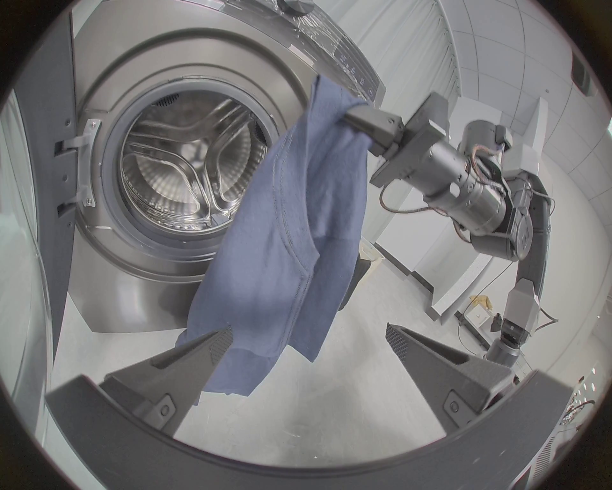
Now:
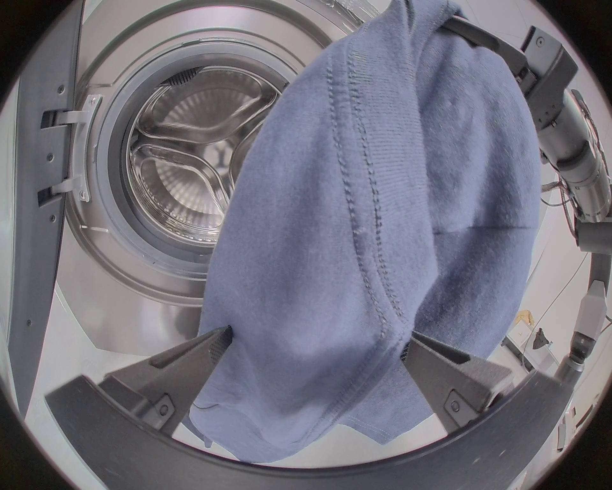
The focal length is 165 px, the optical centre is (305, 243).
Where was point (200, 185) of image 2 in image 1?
[176, 176]
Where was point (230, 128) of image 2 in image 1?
[206, 127]
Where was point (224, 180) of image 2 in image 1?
[199, 172]
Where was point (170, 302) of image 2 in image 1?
[158, 280]
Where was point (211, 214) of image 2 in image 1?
[186, 203]
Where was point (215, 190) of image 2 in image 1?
[191, 181]
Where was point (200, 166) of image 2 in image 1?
[178, 162]
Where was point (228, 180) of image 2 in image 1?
[203, 171]
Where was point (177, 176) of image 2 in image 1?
[155, 169]
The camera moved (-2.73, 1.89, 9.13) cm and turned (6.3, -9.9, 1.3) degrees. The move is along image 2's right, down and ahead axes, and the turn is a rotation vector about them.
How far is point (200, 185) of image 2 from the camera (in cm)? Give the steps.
Same point in image 1: (176, 176)
Lens distortion: too large to triangulate
Depth ~ 40.8 cm
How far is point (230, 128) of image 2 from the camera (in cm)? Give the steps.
Same point in image 1: (206, 127)
Lens distortion: too large to triangulate
Depth ~ 36.2 cm
